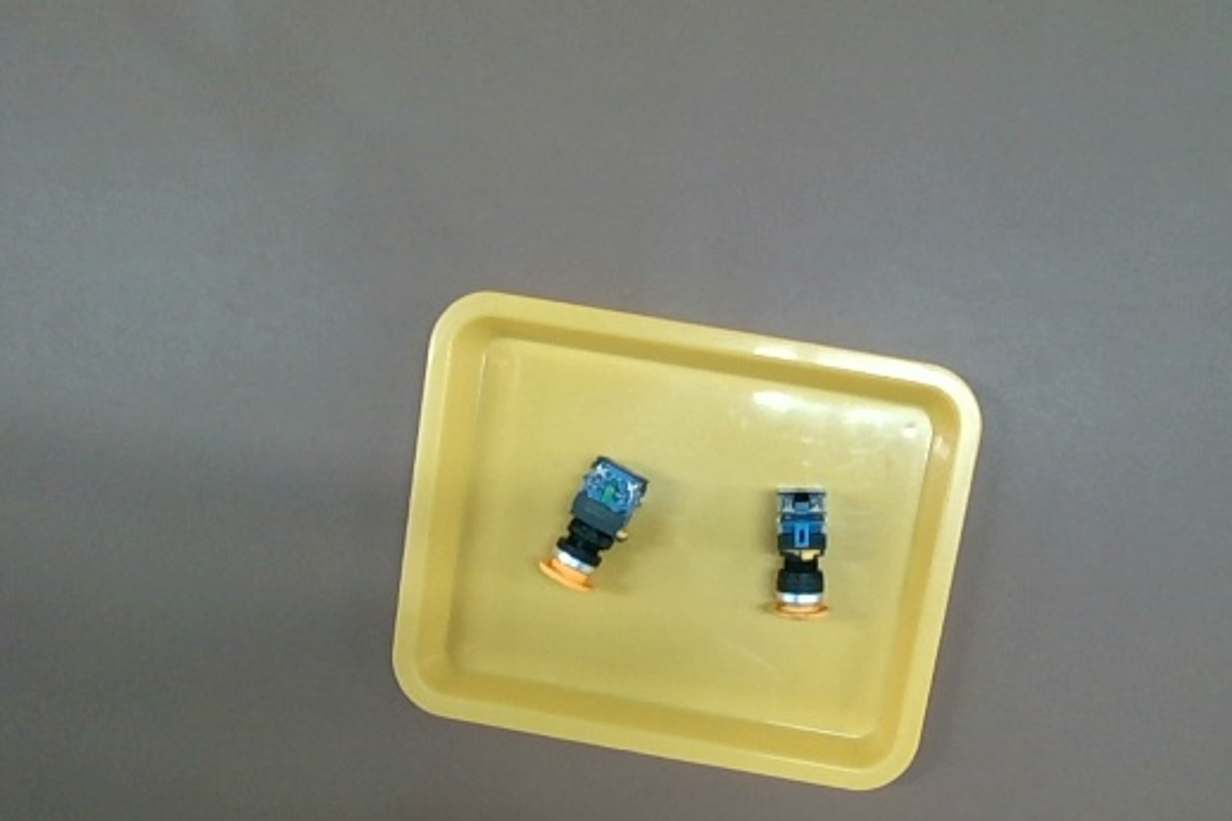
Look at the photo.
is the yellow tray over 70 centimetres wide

nope

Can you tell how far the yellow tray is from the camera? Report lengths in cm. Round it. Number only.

59

